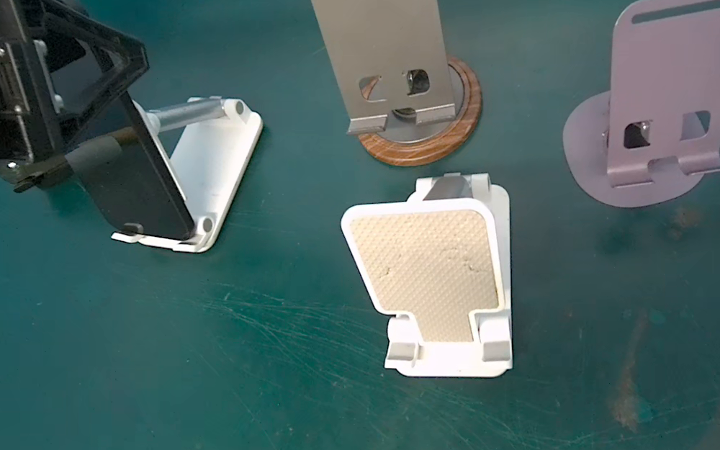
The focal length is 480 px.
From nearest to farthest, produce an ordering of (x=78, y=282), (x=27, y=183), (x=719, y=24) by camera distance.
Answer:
1. (x=719, y=24)
2. (x=78, y=282)
3. (x=27, y=183)

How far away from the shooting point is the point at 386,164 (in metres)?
0.338

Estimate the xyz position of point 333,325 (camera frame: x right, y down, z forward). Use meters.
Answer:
(-0.013, 0.056, 0.297)

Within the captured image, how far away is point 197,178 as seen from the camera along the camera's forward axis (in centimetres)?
37.8

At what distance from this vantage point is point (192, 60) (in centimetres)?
46.3

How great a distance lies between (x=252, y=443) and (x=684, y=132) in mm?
281

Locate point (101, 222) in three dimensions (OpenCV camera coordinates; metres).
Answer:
(-0.190, -0.001, 0.405)

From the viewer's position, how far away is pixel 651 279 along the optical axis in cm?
24.0

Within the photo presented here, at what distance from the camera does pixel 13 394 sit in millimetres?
357

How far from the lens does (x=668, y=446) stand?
0.672 ft

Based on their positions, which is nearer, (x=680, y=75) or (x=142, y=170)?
(x=680, y=75)

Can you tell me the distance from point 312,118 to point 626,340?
263mm

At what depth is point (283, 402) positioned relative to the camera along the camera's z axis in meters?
0.287

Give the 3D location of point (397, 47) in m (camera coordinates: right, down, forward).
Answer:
(0.024, -0.095, 0.278)

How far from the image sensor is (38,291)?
0.394 meters

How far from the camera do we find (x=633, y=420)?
0.215 meters

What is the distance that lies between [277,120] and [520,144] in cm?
19.0

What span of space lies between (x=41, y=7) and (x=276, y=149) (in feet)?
0.541

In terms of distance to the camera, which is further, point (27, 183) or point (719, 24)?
point (27, 183)

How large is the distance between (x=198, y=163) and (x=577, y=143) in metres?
0.272

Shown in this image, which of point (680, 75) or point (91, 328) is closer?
point (680, 75)

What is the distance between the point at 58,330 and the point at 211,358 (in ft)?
0.410

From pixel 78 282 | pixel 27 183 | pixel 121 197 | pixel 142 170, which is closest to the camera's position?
pixel 142 170
